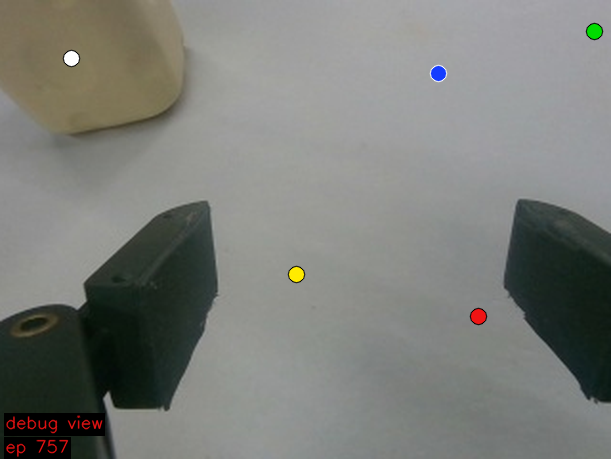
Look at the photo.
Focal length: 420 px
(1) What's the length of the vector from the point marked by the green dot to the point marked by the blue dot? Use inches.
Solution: 3.7
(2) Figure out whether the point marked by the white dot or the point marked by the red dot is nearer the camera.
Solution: point marked by the red dot
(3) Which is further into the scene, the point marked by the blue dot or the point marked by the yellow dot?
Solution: point marked by the blue dot
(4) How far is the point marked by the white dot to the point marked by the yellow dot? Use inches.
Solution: 5.6
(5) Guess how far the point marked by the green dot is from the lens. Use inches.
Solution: 8.8
